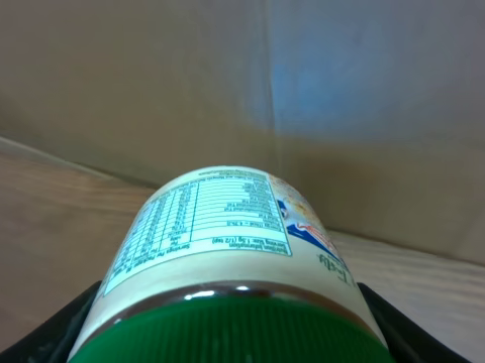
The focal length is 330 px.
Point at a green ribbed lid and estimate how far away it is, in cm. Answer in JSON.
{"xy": [216, 329], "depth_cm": 5.5}
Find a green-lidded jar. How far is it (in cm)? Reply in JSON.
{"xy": [229, 288], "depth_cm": 6.2}
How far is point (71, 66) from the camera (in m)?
0.281
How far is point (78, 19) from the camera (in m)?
0.231
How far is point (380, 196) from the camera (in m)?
0.249
